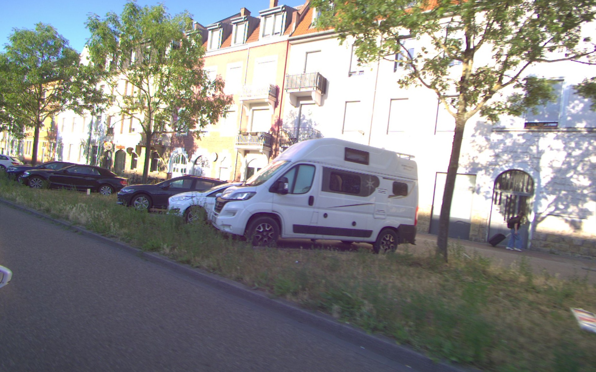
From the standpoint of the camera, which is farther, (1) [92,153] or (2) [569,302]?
(1) [92,153]

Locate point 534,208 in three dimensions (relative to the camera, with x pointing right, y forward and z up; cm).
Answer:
(1012, 1318, -57)

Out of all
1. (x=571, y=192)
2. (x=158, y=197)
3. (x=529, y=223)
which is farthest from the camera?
(x=529, y=223)

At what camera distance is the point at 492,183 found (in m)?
14.0

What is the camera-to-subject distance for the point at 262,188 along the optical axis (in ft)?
22.0

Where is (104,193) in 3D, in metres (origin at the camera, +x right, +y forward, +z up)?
(-9.40, 14.74, 0.06)

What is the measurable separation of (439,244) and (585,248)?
949 cm

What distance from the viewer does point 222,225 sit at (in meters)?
6.57

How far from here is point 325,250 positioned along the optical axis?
688 cm

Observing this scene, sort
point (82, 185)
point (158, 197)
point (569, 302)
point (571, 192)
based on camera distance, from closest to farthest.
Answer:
point (569, 302) < point (158, 197) < point (571, 192) < point (82, 185)

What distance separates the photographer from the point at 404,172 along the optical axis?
27.3 feet

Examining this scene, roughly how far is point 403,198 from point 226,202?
464 centimetres

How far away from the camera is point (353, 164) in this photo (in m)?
7.62

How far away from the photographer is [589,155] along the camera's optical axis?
12294 mm

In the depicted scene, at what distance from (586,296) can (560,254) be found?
8309 mm

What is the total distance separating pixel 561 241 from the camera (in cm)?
1258

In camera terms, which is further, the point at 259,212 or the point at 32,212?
the point at 32,212

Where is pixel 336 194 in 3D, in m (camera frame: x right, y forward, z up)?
(0.89, 7.39, 0.00)

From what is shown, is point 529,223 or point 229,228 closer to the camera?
point 229,228

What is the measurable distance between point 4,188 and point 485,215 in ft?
64.0

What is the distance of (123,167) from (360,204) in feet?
107

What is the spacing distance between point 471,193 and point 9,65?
2703cm

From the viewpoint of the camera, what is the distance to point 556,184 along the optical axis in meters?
12.8
